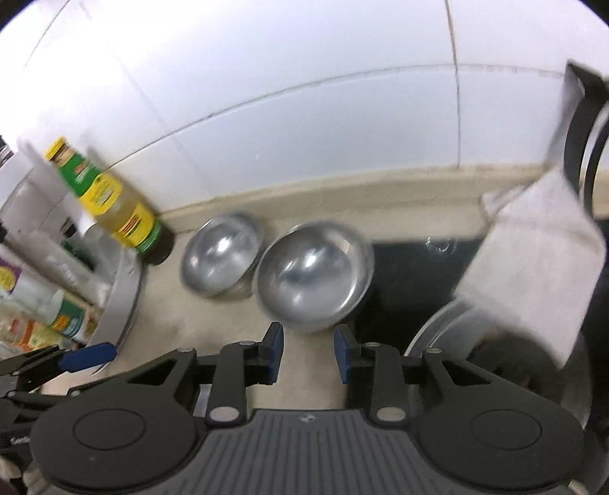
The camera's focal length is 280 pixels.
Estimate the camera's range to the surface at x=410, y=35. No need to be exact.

17 cm

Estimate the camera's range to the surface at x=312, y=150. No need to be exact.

30 cm

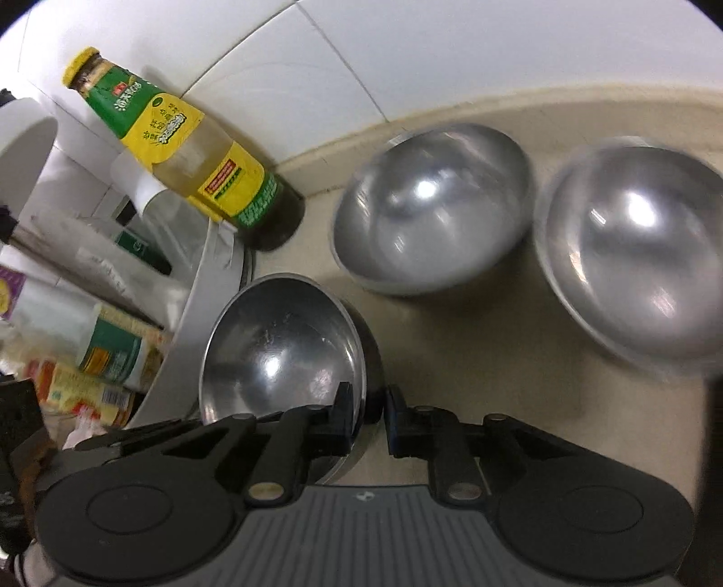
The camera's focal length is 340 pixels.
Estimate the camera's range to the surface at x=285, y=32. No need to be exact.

17 cm

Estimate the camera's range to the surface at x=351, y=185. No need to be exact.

19 cm

